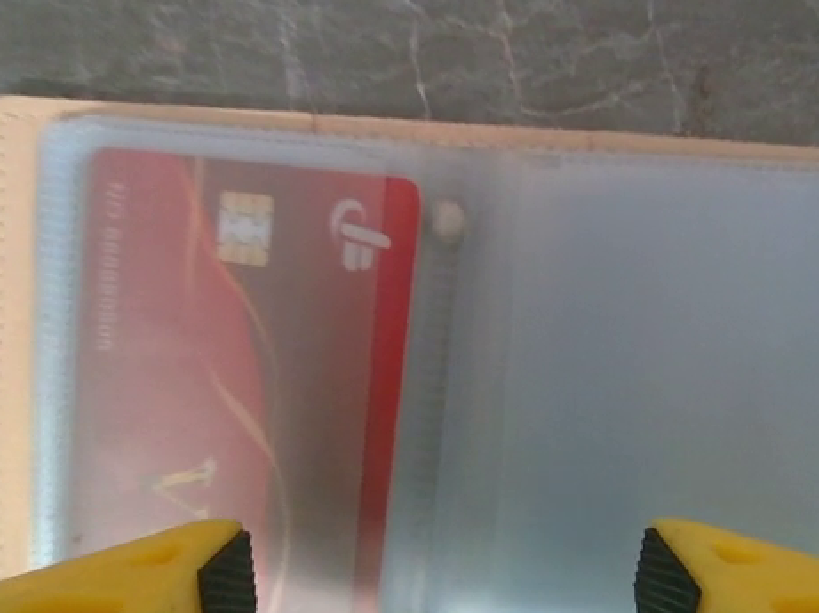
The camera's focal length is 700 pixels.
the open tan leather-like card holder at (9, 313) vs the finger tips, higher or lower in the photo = higher
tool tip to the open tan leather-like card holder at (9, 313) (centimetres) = 8.8
